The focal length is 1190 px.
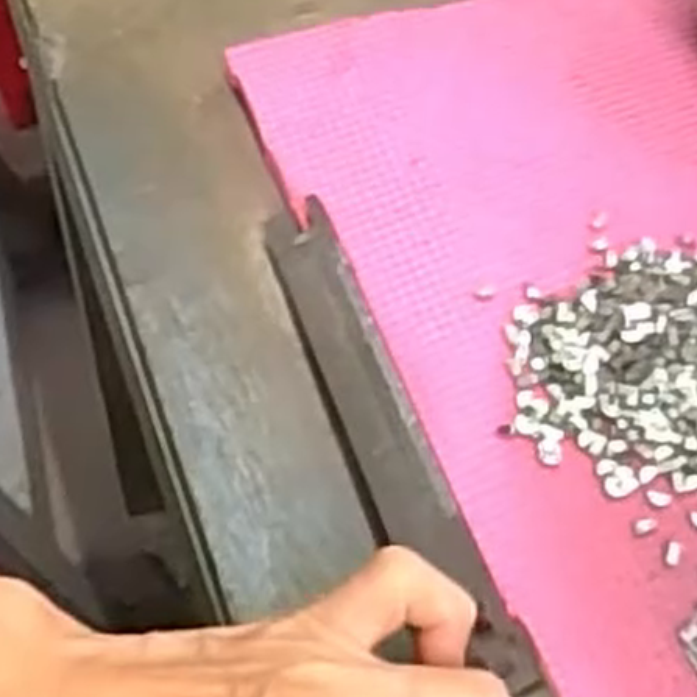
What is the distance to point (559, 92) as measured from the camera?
16.18 inches

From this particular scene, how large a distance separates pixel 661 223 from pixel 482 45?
0.304ft

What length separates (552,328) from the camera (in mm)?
362

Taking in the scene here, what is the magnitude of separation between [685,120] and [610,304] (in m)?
0.090

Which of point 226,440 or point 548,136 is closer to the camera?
point 226,440

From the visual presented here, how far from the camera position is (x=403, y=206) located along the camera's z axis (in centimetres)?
38.5

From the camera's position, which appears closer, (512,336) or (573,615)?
(573,615)

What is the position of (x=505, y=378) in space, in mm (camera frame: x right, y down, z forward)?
(47, 8, 359)

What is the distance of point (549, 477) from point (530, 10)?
18.3 centimetres

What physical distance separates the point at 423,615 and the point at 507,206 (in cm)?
14.7

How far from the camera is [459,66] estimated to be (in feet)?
1.351

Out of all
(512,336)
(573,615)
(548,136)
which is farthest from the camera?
(548,136)

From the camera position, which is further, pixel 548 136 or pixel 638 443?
pixel 548 136

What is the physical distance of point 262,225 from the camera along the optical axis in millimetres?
386

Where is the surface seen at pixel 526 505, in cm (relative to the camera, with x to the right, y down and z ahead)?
(5.0, 4.4, 34.2)

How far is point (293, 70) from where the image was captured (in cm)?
40.3

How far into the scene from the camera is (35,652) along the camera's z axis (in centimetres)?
28.4

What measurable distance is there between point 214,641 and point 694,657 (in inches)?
5.05

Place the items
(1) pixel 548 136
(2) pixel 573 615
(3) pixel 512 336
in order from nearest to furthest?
(2) pixel 573 615, (3) pixel 512 336, (1) pixel 548 136

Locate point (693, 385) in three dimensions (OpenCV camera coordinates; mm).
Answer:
(103, 11, 355)

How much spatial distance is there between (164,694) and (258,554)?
0.253ft

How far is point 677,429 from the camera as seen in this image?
352 millimetres

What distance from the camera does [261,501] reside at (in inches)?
13.86
